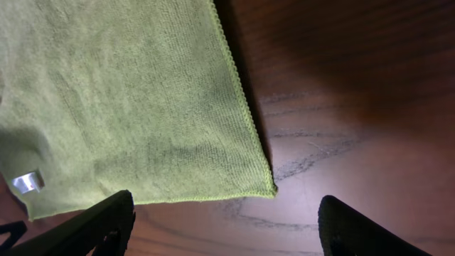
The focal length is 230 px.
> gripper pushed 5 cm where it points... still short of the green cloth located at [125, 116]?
Yep
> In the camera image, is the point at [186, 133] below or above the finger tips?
The point at [186, 133] appears above the finger tips in the camera image.
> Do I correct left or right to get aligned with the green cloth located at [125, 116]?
Left, judging by the image.
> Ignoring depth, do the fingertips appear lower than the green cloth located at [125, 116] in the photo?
Yep.
